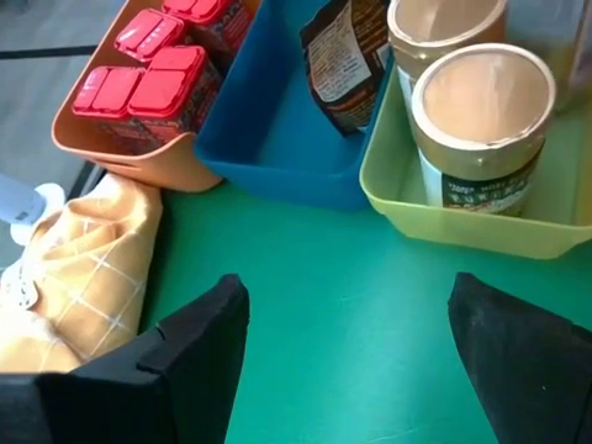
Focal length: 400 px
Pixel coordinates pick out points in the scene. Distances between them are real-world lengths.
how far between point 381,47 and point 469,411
around 23.5cm
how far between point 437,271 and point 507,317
around 18.7cm
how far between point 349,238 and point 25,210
around 180.0cm
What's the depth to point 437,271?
around 25.6cm
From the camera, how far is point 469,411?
around 21.9cm
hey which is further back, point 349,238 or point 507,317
point 349,238
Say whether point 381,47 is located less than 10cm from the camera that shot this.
no
